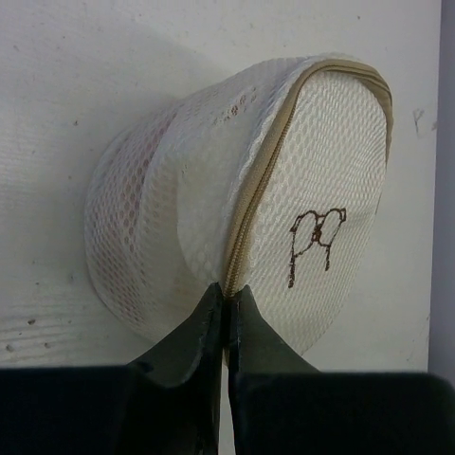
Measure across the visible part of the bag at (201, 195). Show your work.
Real size ≈ 16.9 cm
Opposite edges: (89, 188), (375, 208)
Size in pixels = √((375 - 89)² + (208 - 188)²) = 287 px
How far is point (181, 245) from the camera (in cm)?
14.7
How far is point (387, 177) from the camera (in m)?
0.497
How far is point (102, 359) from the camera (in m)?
0.220
